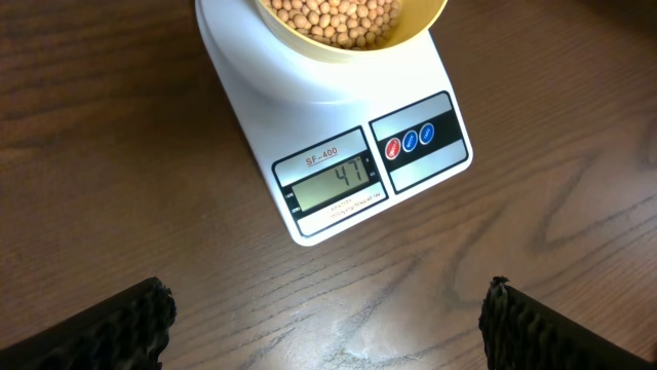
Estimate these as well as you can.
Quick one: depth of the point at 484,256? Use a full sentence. From where the picture was taken, the point at 484,256 is about 270 mm away.
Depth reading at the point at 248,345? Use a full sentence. The range from the camera to the point at 248,345 is 227 mm.
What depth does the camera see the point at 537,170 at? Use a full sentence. By my estimate, the point at 537,170 is 285 mm from the camera.
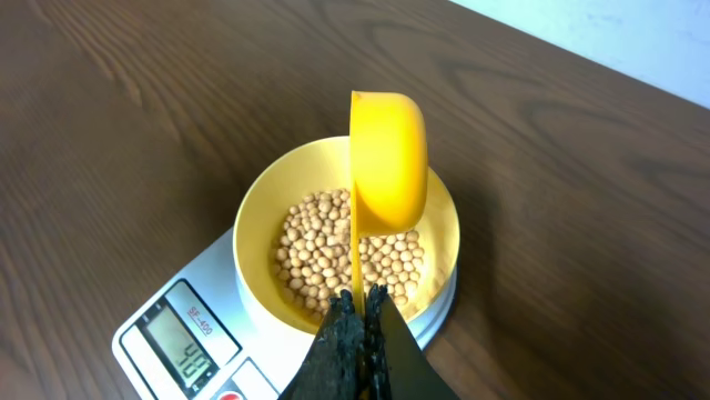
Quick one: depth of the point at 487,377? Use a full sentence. From where the picture was taken, the point at 487,377 is about 225 mm away.
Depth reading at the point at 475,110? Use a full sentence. The range from the camera to the point at 475,110 is 343 mm.
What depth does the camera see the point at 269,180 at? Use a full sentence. By my estimate, the point at 269,180 is 212 mm from the camera.
